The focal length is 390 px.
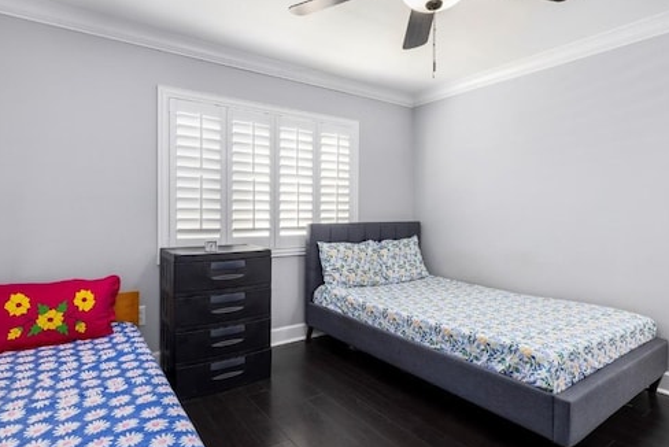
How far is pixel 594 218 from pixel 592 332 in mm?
1127

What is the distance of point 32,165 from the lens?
7.54 feet

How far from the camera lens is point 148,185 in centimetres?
271

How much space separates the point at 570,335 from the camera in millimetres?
2168

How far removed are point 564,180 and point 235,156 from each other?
2633 mm

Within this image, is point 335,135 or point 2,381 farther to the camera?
point 335,135

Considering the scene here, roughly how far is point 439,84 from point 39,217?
362 centimetres

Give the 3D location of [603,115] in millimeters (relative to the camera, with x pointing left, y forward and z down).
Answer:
(-1962, 2946, -792)

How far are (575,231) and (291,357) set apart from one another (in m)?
2.45

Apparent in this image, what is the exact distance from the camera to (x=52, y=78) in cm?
236

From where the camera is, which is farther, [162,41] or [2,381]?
[162,41]

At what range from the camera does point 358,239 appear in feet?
12.5

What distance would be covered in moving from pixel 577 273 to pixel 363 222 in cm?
182

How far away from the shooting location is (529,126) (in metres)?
3.39

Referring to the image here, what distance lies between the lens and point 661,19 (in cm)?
262

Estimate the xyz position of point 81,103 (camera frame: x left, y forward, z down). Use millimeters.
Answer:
(1678, 2455, -796)

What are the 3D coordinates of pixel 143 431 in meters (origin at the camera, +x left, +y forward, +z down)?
(0.64, 1.26, 0.69)

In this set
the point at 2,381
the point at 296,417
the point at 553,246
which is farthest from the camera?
the point at 553,246

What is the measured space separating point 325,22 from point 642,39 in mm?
2152

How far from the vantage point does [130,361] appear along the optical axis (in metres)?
1.84

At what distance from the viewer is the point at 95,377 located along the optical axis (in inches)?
64.8

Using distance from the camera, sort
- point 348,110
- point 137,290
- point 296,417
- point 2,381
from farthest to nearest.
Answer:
point 348,110 → point 137,290 → point 296,417 → point 2,381
